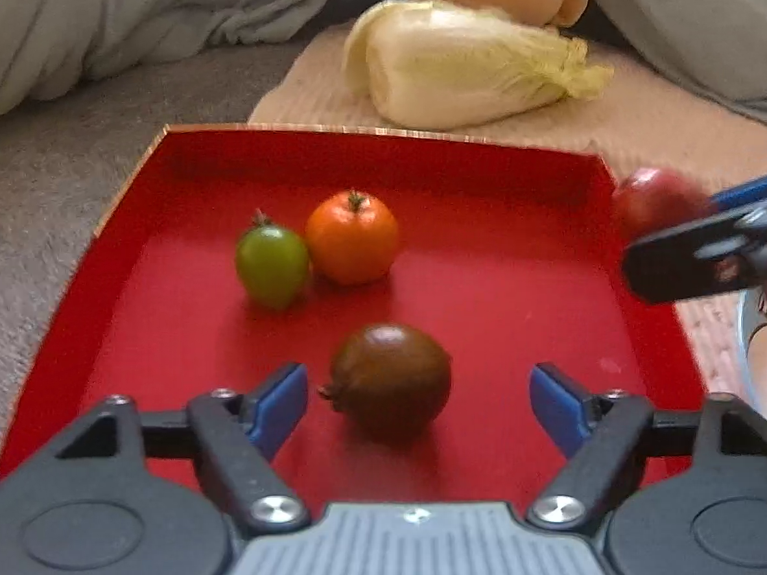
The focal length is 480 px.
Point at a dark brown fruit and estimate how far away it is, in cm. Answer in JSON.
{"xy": [391, 374], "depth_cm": 13.9}
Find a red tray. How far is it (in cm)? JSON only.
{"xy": [507, 271], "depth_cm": 22.2}
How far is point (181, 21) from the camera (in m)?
0.379
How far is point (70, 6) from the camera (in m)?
0.272
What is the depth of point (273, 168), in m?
0.244
